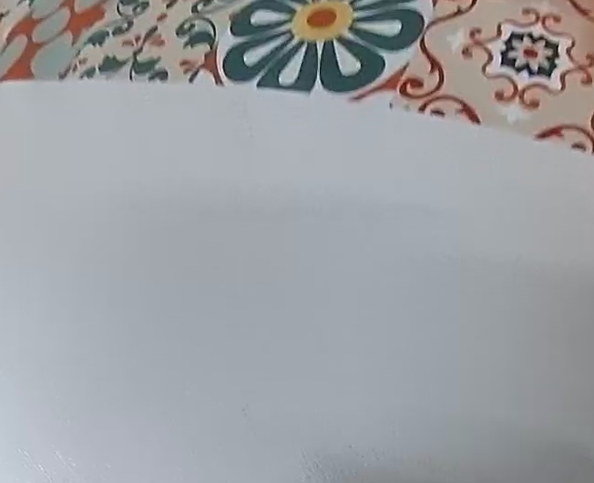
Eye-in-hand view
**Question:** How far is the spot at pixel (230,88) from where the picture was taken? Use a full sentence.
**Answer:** From the viewpoint of this photo, the spot at pixel (230,88) is 9.3 inches away.

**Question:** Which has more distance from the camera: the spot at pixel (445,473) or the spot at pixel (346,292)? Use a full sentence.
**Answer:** Of the spot at pixel (346,292) and the spot at pixel (445,473), the camera is farther from the spot at pixel (346,292).

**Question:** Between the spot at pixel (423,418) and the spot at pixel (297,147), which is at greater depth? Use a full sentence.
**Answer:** Measured from the camera, the farther of the spot at pixel (423,418) and the spot at pixel (297,147) is the spot at pixel (297,147).

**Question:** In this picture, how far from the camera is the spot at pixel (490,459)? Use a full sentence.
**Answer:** The spot at pixel (490,459) appears at a camera distance of 5.8 inches.

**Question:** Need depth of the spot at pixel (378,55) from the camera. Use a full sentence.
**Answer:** Seen from the camera, the spot at pixel (378,55) lies at a depth of 8.8 inches.

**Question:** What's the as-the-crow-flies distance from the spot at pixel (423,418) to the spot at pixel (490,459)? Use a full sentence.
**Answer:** The straight-line distance between the spot at pixel (423,418) and the spot at pixel (490,459) is 0.9 inches.

